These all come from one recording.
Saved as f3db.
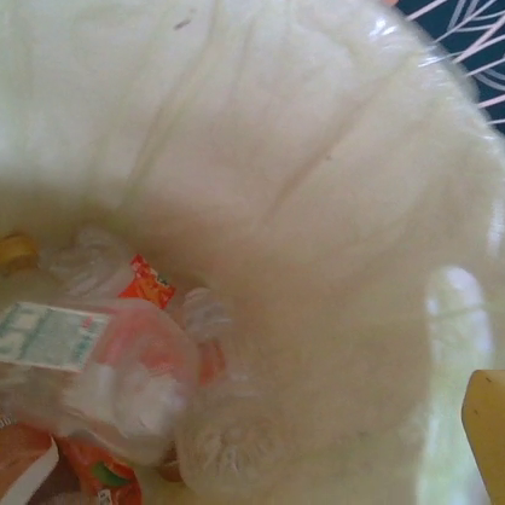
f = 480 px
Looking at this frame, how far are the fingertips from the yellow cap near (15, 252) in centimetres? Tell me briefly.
roughly 28.8 cm
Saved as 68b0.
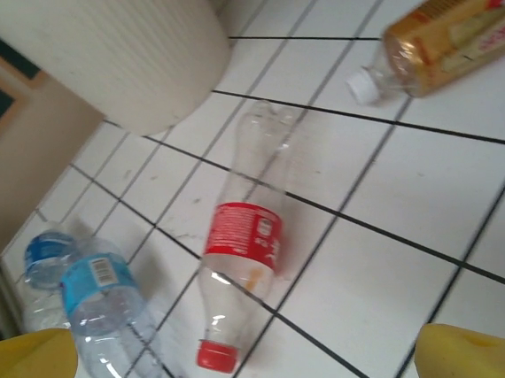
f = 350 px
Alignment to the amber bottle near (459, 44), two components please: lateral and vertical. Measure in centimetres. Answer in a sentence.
Shift it 16.5 cm to the right and 7.2 cm up.
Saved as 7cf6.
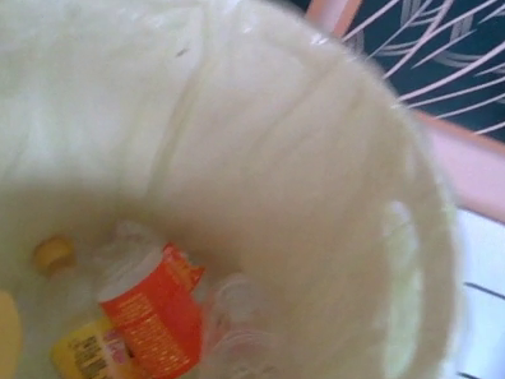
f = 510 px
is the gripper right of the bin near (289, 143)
nope
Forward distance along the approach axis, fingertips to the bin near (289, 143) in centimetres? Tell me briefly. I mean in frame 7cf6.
About 21.3 cm along the axis.
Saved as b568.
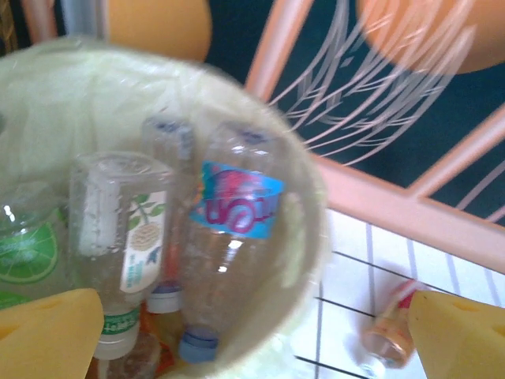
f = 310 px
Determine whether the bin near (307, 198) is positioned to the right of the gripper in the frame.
yep
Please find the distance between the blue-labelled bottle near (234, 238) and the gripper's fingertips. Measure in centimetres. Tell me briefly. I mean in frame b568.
14.4 cm.
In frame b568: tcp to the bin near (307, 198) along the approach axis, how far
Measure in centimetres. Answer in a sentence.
The bin near (307, 198) is 14.9 cm ahead.
